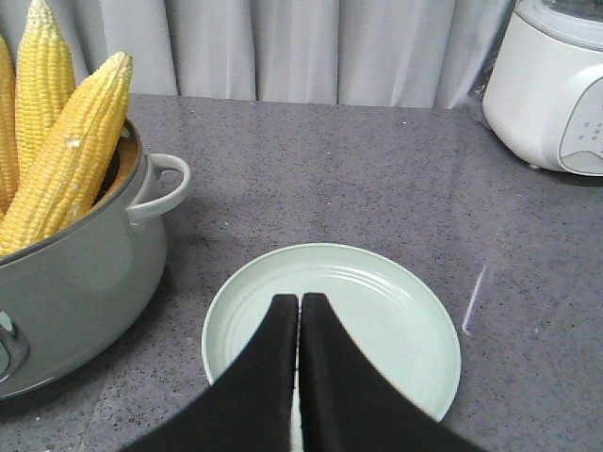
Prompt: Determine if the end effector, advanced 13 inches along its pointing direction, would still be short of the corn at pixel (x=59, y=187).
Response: No.

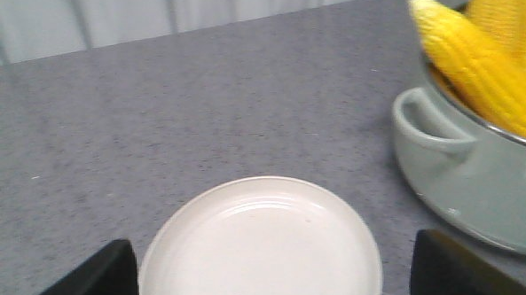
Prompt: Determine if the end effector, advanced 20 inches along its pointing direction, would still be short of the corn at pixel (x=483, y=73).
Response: No.

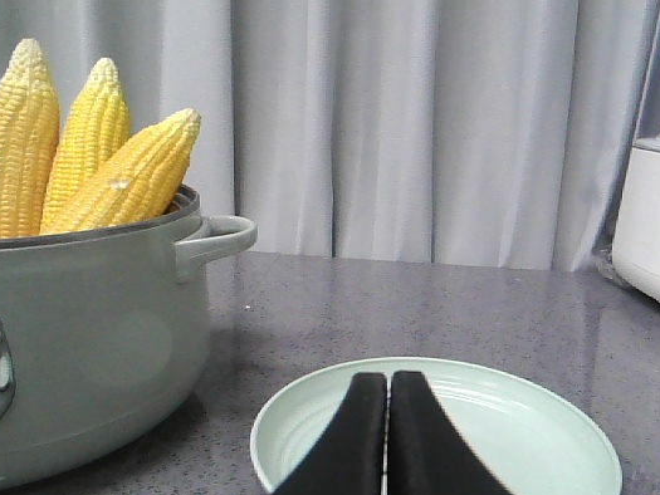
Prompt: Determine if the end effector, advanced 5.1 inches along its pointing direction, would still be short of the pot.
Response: Yes.

